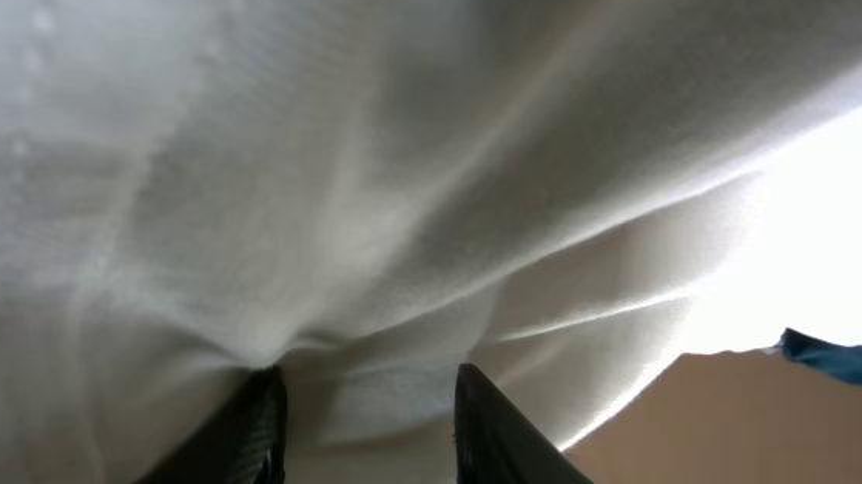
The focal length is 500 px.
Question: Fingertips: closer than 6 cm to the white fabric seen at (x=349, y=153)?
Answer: yes

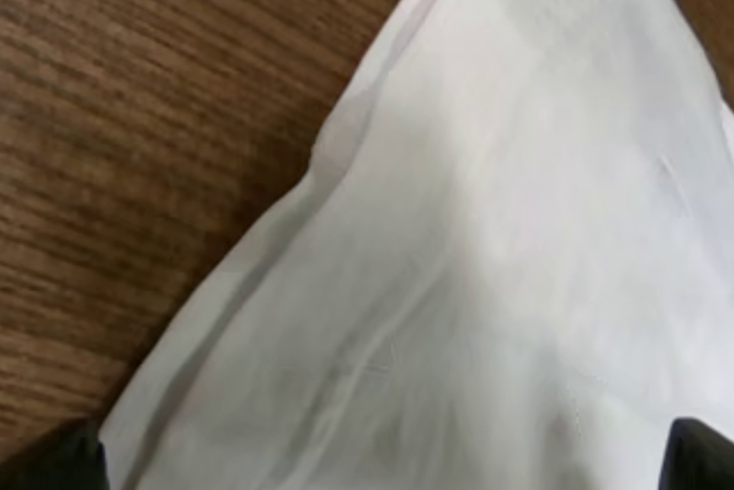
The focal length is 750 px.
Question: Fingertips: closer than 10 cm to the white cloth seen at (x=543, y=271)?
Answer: yes

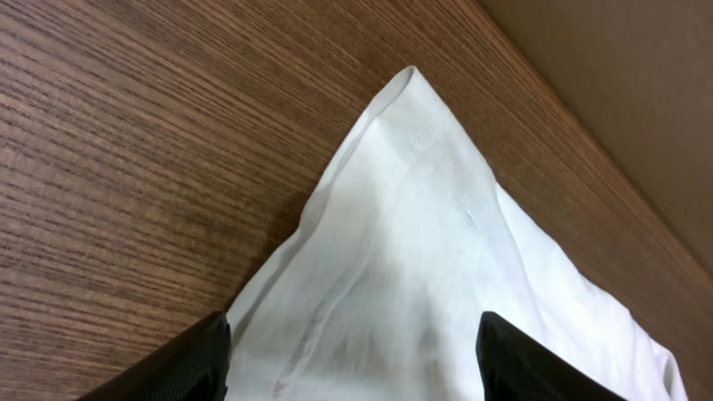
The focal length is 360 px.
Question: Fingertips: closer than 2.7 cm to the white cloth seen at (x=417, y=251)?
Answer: no

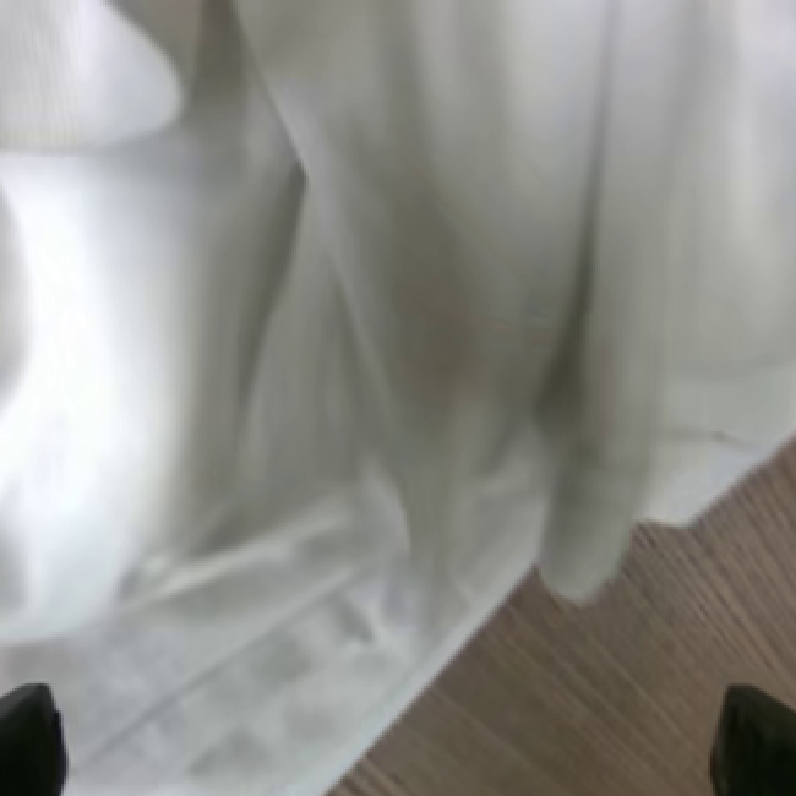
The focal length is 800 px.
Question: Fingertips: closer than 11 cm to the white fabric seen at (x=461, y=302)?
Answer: yes

